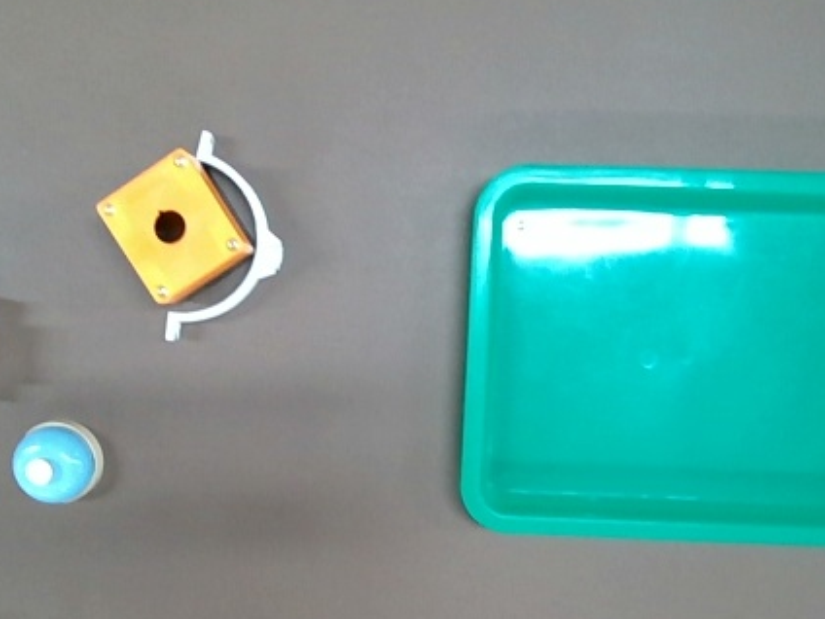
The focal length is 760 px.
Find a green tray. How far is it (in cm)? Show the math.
Position in the image: (707, 347)
Edges: (704, 540), (717, 173)
Size in pixels = sqrt((717 - 704)**2 + (540 - 173)**2) = 367 px
Real size ~ 26.0 cm
Depth = focal length * real size / size in pixels = 760 * 26.0 / 367 = 53.8 cm
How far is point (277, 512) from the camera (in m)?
0.59
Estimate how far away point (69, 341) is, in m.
0.58
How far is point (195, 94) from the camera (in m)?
0.55
